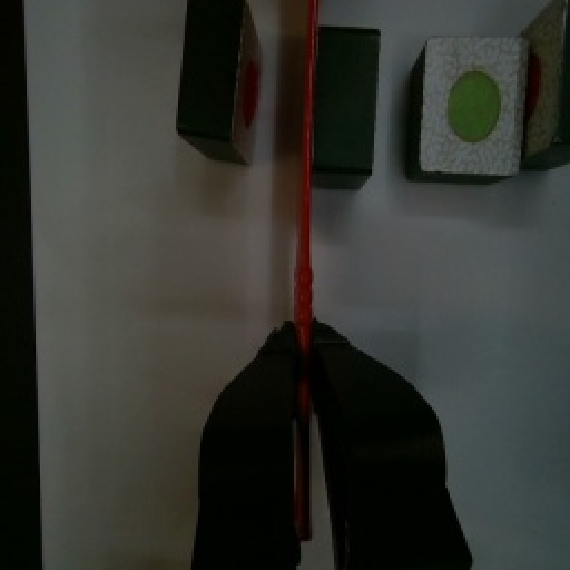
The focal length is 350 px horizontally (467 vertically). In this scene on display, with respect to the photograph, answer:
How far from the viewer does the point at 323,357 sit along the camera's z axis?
99mm

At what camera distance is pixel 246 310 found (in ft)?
0.54

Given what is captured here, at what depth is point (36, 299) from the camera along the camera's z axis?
0.17 metres

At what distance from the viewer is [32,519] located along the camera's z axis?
0.18 meters

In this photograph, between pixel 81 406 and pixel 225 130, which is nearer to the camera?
pixel 225 130

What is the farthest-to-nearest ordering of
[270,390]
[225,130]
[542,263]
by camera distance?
1. [542,263]
2. [225,130]
3. [270,390]

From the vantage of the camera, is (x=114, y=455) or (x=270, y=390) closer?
(x=270, y=390)

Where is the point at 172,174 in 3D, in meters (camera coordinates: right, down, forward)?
(-0.055, -0.040, 0.165)

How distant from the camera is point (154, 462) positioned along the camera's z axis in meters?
0.17

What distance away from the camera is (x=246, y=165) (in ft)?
0.52

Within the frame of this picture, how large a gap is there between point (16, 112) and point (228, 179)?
0.11 m

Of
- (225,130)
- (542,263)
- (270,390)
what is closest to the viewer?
(270,390)

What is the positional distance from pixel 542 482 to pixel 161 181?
0.670ft

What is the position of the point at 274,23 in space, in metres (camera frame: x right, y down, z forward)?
(-0.006, -0.089, 0.156)

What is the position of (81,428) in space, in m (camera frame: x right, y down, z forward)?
(-0.105, 0.054, 0.176)

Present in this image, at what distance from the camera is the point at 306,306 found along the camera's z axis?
0.12m

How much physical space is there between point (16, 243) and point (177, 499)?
0.413ft

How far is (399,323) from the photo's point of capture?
6.23 inches

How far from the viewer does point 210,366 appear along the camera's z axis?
0.552 ft

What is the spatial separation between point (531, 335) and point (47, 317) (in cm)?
23.1

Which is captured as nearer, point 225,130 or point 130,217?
point 225,130

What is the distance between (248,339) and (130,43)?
0.392ft

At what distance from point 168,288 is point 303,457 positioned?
9.3cm
